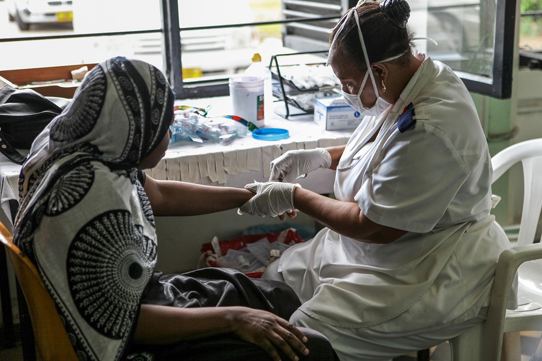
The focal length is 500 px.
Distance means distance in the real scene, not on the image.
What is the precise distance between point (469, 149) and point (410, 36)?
367mm

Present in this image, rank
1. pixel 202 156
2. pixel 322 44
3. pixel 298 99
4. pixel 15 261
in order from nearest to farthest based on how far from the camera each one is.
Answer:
pixel 15 261 → pixel 202 156 → pixel 298 99 → pixel 322 44

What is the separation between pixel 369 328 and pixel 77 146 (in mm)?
876

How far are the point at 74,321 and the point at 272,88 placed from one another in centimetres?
159

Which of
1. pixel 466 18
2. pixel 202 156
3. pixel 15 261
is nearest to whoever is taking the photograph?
pixel 15 261

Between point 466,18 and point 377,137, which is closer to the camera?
point 377,137

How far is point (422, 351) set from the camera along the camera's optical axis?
5.20 ft

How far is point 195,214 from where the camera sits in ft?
5.36

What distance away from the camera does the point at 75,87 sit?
201cm

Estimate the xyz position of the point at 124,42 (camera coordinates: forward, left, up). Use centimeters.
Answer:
(450, 133, 125)

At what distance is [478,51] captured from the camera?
263 centimetres

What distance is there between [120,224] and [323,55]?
2.33 m

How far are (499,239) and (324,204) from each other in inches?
20.2

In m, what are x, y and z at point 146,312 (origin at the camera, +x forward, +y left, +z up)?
(1.05, 0.26, -0.28)

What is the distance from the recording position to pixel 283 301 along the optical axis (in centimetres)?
139

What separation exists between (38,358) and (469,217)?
1734 millimetres

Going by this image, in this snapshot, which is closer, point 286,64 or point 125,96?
point 125,96

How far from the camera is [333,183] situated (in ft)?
6.31

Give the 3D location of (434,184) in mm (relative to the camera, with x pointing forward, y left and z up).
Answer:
(1265, -416, -11)

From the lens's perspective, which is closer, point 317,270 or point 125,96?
point 125,96

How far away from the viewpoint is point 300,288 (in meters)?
1.57

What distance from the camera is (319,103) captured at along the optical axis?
2027 millimetres

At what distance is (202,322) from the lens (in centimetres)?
109
